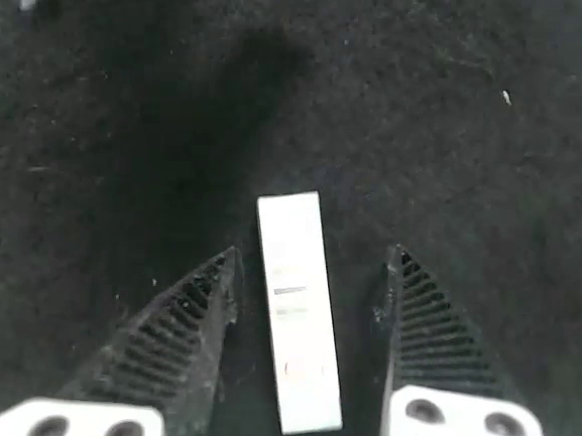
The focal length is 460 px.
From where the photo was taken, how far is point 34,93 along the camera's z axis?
0.455ft

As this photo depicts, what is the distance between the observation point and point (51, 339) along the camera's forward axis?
0.445 ft

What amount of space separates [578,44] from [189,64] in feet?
0.422

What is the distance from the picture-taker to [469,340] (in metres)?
0.097

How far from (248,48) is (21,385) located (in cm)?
12.2

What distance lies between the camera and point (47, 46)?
13.9cm

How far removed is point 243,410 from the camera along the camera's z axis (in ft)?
0.453

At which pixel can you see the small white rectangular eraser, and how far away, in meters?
(296,310), 0.126 meters

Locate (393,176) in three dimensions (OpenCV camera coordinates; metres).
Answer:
(0.033, -0.013, 0.146)

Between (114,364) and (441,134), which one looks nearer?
(114,364)

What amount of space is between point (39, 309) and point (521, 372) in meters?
0.148

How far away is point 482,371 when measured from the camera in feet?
0.293

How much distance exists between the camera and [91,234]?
13.8 cm

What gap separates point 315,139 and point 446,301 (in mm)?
64

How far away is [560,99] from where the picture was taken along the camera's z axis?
0.496 ft

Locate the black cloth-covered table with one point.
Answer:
(471,89)

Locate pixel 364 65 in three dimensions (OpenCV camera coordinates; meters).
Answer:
(0.024, -0.049, 0.147)

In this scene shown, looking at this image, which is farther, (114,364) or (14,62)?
(14,62)

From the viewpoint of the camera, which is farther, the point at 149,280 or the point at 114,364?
the point at 149,280
